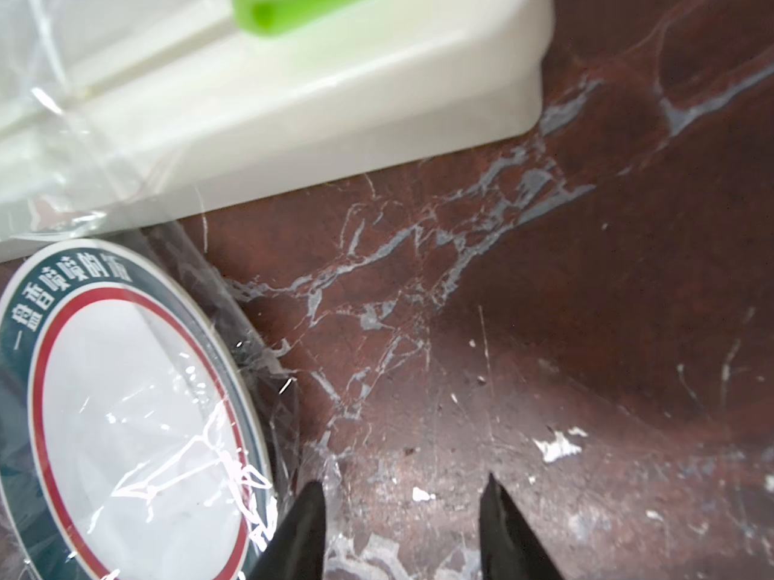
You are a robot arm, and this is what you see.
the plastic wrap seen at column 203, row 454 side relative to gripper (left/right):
Left.
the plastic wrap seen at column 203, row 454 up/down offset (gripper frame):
5.6 cm down.
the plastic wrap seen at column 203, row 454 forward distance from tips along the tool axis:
5.9 cm.
